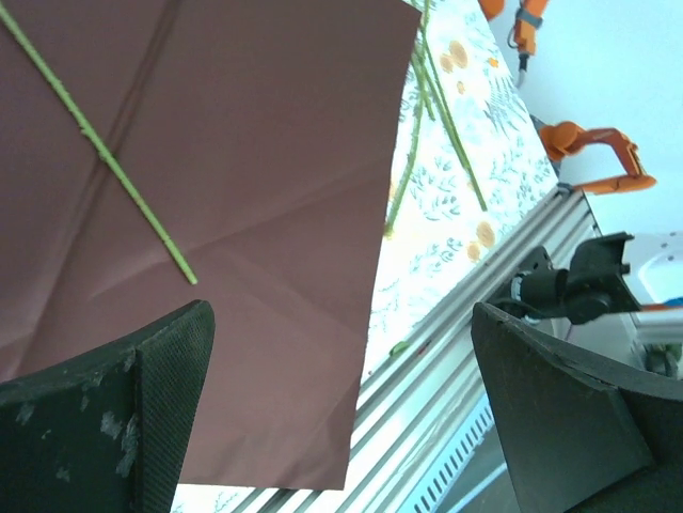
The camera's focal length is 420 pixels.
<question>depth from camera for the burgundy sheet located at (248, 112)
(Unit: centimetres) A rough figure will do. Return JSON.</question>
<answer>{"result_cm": 38}</answer>
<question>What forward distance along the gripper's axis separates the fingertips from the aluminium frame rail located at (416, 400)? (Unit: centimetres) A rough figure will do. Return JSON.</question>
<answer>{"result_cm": 8}</answer>
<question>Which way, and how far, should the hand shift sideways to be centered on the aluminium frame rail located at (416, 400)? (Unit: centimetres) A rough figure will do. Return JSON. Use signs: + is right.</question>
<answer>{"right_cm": 8}</answer>
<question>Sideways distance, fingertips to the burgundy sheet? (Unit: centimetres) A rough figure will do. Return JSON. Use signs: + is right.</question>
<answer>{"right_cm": -9}</answer>
